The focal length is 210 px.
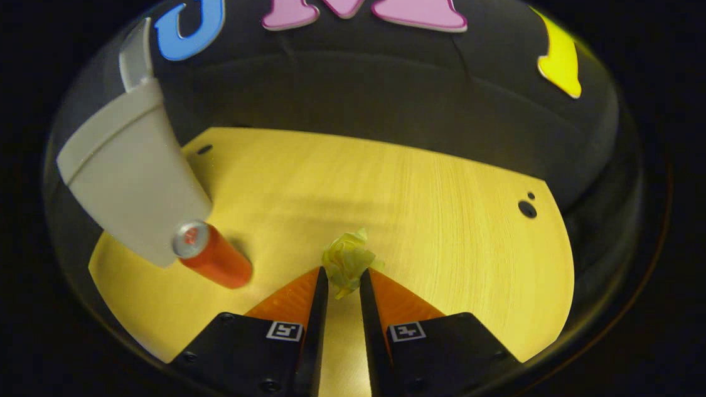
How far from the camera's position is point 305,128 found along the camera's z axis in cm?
50.2

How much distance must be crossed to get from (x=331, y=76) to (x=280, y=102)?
162 millimetres

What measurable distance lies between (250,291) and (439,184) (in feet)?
1.370

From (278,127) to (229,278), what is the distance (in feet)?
1.536

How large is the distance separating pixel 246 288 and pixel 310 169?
0.289m

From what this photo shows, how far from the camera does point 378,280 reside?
130 mm

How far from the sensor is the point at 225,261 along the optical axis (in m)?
0.180

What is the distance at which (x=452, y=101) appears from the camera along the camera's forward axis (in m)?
0.356

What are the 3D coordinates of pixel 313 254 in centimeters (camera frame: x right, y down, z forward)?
(-5.6, 9.2, 27.6)

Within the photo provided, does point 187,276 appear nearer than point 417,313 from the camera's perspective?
No

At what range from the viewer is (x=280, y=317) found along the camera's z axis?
7.7cm

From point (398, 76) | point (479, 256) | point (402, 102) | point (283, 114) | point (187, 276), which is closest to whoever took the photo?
point (187, 276)

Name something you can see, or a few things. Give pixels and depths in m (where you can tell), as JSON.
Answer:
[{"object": "can", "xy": [211, 255]}, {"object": "yellow wooden table", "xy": [434, 201], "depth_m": 0.376}, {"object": "crumpled paper", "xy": [347, 262]}]

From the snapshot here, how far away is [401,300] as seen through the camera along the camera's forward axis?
0.100 m

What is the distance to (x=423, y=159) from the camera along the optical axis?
45.8cm

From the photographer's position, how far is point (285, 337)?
0.057 meters

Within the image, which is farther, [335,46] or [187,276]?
[335,46]

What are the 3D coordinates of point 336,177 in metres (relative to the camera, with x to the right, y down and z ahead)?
(-0.033, -0.047, 0.399)
